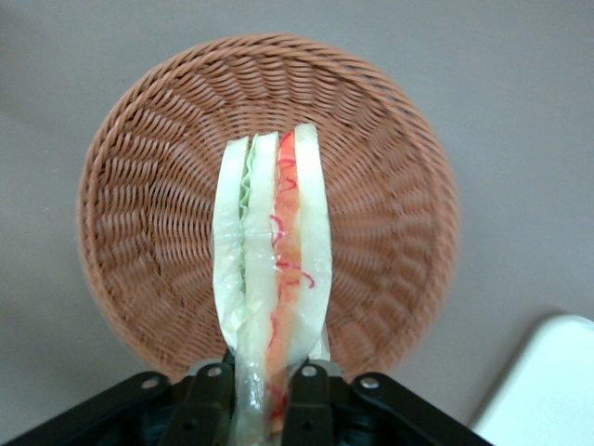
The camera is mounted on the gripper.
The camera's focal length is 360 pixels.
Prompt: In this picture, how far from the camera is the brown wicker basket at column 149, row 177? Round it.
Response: 31 cm

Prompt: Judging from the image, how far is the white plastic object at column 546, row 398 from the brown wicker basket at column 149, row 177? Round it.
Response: 43 cm

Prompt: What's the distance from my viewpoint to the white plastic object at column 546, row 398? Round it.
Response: 35 cm

